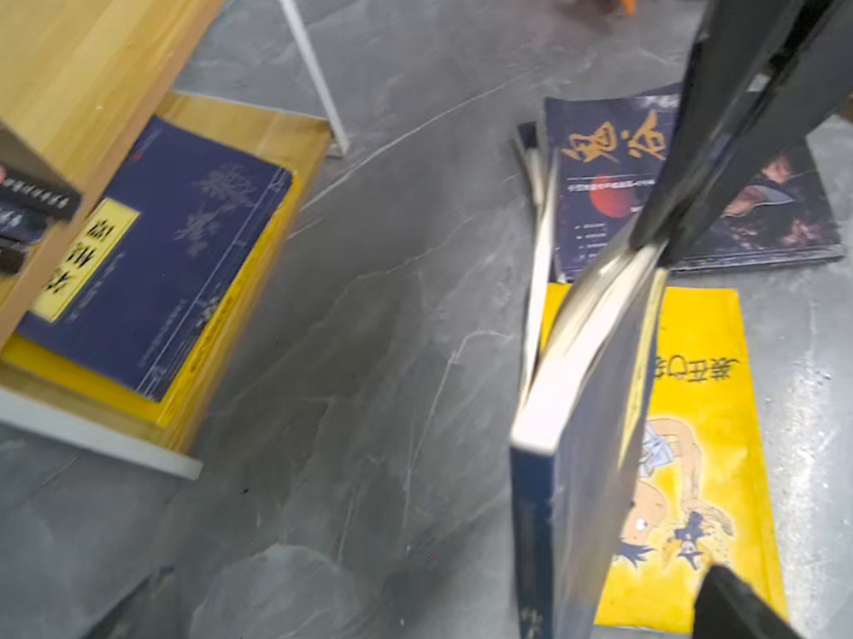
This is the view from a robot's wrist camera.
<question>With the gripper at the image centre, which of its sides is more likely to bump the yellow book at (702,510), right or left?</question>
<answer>right</answer>
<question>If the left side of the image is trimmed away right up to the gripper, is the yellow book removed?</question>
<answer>no</answer>
